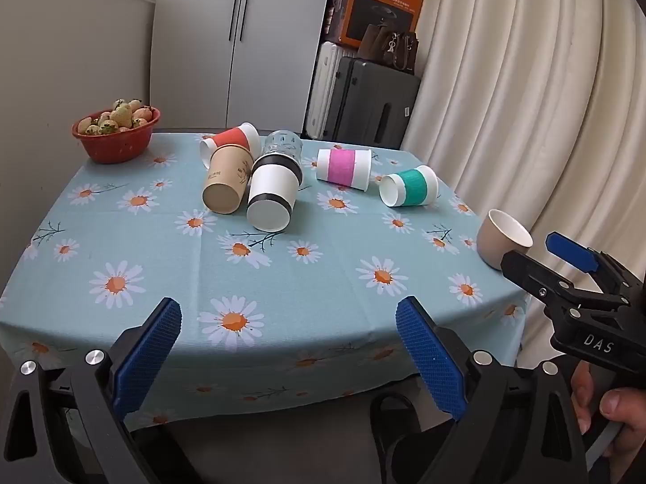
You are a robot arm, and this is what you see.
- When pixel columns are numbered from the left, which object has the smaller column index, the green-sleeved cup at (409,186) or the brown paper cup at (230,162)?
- the brown paper cup
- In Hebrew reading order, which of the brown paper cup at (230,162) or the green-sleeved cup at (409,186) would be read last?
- the brown paper cup
